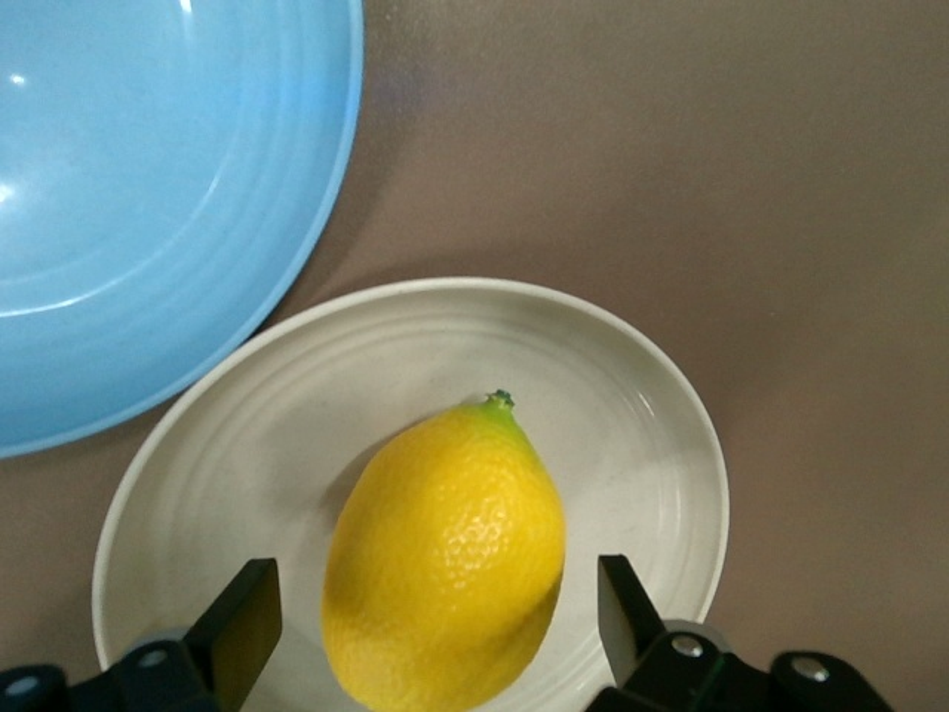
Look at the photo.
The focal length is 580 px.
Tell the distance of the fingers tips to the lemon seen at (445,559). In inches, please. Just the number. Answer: 1.4
